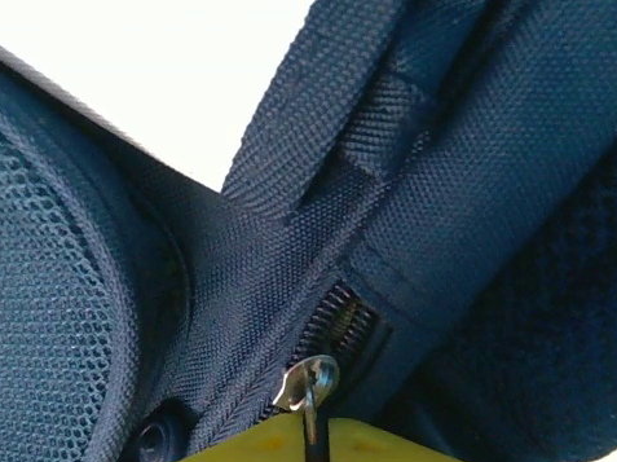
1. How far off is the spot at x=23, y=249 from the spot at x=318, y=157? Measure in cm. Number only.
5.0
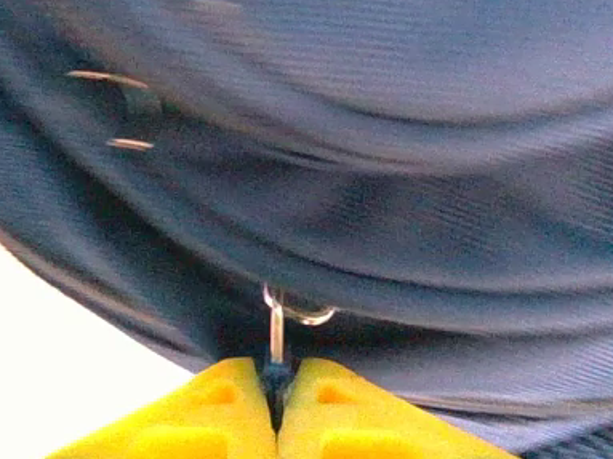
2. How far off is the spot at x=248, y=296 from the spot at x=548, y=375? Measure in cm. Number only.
5.2
